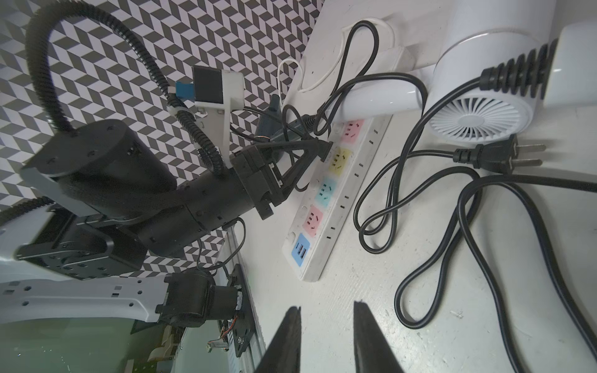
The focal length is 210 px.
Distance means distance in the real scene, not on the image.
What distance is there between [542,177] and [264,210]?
218 millimetres

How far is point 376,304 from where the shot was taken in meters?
0.203

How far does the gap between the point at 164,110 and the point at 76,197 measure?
1.534ft

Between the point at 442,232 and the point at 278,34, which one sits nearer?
the point at 442,232

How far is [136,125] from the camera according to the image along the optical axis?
513 millimetres

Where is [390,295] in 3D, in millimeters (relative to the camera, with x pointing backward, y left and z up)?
(-195, -76, -89)

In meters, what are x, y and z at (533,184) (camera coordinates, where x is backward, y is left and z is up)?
(-0.133, -0.145, 0.005)

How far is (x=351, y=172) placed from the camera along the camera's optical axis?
24.7cm

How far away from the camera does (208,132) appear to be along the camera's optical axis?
209mm

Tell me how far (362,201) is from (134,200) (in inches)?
8.25

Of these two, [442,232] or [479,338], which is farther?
[442,232]

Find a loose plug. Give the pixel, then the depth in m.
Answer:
(494, 154), 0.149 m

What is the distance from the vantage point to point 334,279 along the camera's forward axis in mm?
251

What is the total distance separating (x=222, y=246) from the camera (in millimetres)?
622

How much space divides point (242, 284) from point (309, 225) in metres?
0.243

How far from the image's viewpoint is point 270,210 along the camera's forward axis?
22.2cm

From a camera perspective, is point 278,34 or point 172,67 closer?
point 172,67

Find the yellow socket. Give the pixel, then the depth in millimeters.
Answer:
(339, 160), 267 millimeters

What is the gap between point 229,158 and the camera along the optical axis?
8.16 inches
